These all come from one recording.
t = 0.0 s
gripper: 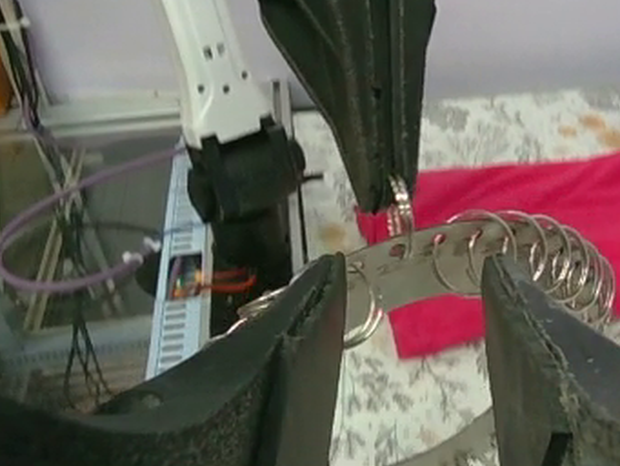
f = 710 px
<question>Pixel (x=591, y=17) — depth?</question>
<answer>around 85.7 centimeters</answer>
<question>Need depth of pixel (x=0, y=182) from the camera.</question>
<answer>around 79.2 centimeters</answer>
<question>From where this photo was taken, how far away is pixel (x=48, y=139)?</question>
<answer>around 85.2 centimeters</answer>
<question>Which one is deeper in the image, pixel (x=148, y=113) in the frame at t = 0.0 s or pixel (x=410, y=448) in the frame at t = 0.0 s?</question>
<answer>pixel (x=148, y=113) in the frame at t = 0.0 s</answer>
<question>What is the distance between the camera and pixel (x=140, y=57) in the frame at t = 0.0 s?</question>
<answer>around 86.8 centimeters</answer>
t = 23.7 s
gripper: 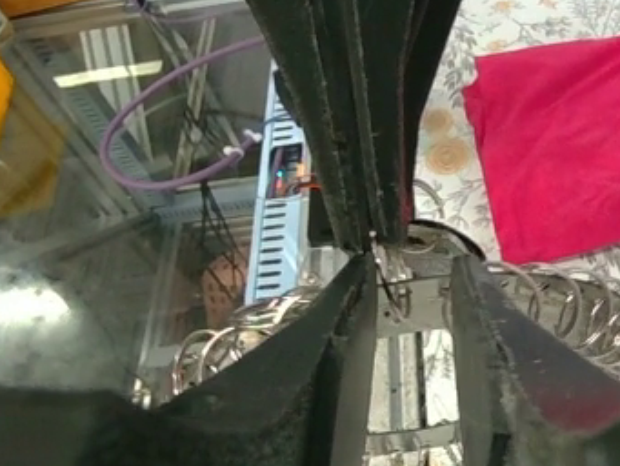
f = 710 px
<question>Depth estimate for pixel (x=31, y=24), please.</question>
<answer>around 84.5 centimeters</answer>
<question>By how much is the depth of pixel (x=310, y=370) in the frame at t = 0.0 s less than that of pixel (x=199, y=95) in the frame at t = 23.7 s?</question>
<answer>61.2 centimeters</answer>
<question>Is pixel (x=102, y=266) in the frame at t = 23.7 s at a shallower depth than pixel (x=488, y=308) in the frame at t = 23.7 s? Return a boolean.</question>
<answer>false</answer>
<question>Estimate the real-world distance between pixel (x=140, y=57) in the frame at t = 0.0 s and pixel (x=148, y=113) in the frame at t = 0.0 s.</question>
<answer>around 6.8 centimeters</answer>
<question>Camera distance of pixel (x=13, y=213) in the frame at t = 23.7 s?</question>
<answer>around 68.2 centimeters</answer>
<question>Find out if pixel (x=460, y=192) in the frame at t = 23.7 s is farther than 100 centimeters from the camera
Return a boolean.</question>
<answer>false</answer>
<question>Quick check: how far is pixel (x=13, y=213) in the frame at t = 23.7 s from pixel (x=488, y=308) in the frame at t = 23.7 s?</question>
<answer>around 64.5 centimeters</answer>
